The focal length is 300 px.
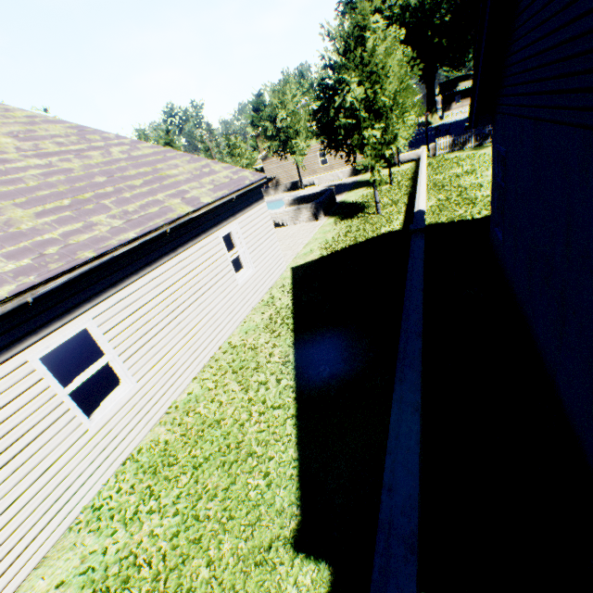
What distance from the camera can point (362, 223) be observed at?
46.0 ft

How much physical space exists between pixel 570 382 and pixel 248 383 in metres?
5.28

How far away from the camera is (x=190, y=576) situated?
11.7ft

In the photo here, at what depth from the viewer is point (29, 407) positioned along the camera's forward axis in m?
4.26

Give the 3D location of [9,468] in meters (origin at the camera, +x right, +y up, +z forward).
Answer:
(-3.90, -2.34, 4.04)

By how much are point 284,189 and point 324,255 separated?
69.5ft

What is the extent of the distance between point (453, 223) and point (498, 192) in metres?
3.70

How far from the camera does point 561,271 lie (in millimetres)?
3762

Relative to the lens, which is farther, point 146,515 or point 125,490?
point 125,490

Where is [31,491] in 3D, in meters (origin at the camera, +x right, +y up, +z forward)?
(-3.78, -2.78, 4.22)

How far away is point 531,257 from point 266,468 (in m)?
5.49

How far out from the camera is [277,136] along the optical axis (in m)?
26.9

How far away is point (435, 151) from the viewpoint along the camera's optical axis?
27.0 metres

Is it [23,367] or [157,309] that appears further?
[157,309]

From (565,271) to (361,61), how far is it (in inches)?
468

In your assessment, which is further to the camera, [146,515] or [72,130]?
[72,130]

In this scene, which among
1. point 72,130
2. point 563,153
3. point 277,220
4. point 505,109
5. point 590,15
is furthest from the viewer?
point 277,220

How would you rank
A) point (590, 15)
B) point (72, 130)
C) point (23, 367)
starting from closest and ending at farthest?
point (590, 15), point (23, 367), point (72, 130)

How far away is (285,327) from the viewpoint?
26.2ft

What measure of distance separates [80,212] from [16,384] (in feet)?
10.3

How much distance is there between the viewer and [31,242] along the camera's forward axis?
4.67m

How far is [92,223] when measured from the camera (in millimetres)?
5461

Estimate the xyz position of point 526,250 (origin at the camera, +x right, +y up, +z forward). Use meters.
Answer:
(4.02, 0.80, 5.18)
